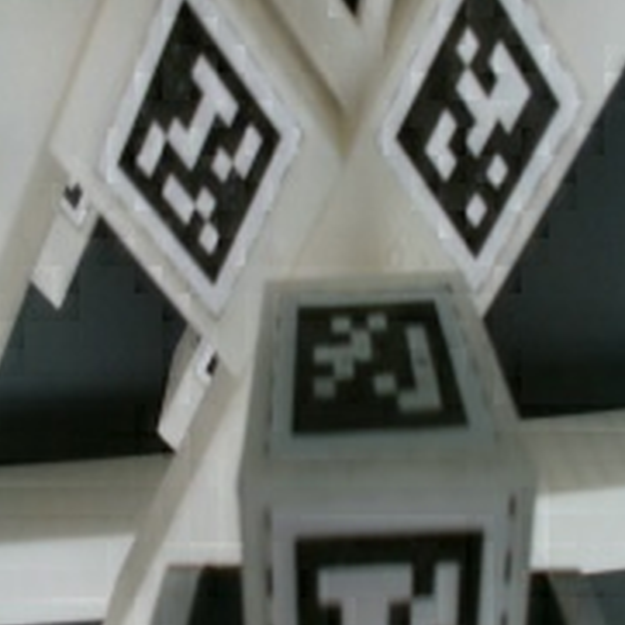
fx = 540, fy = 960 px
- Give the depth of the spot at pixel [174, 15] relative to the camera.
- 8.8 cm
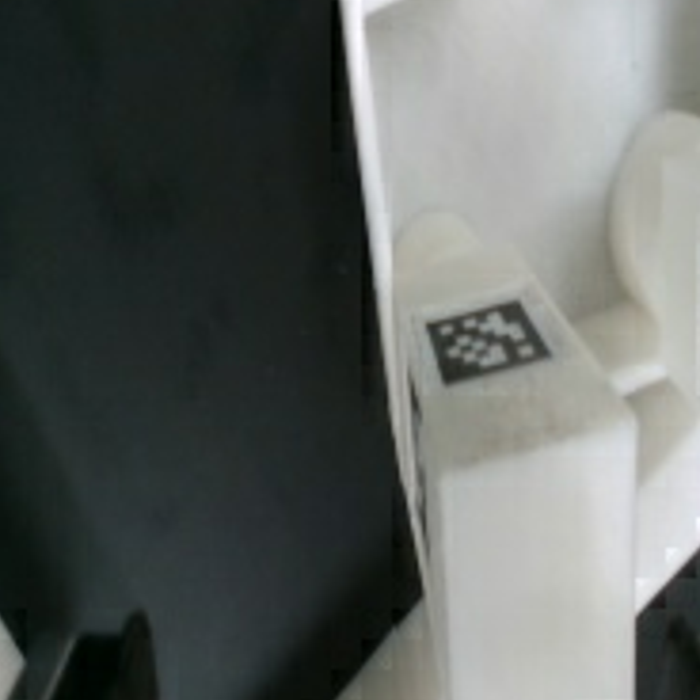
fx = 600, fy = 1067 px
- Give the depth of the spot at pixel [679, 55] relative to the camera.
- 16.7 cm
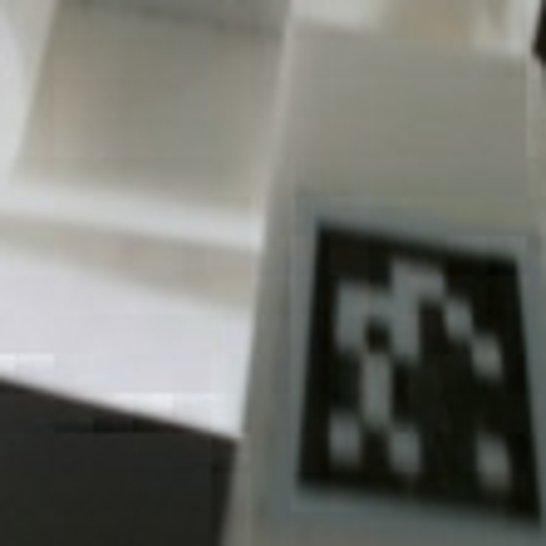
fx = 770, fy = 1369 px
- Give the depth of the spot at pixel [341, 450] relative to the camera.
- 6.3 cm
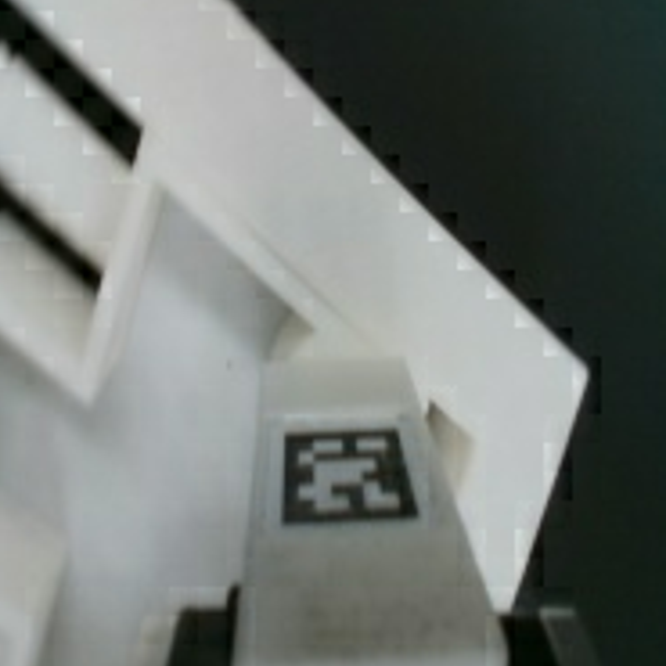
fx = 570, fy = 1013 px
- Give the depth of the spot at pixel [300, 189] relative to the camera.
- 11.9 cm
